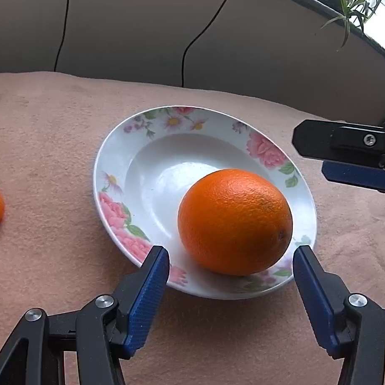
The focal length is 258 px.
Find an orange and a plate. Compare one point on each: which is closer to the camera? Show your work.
Orange: pixel (234, 220), depth ≈ 12.7 cm
Plate: pixel (136, 156), depth ≈ 19.6 cm
Depths: 12.7 < 19.6
Closer to the camera: orange
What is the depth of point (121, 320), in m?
0.069
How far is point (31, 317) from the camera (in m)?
0.059
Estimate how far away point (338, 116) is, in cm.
68.3
